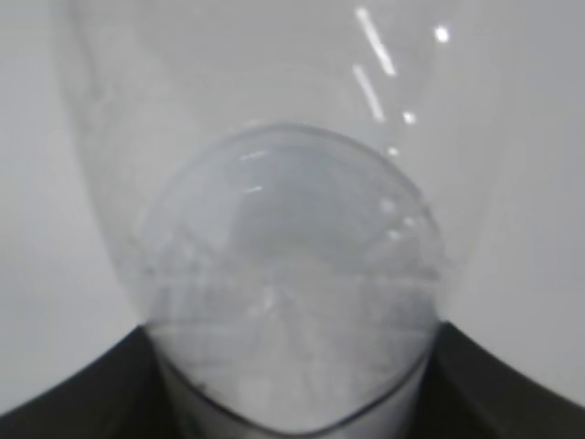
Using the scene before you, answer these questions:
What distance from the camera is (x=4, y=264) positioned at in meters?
0.336

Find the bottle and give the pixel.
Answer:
[292,257]

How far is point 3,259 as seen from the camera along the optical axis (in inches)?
13.31

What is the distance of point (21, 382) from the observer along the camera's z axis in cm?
30.5

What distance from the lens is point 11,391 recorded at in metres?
0.298
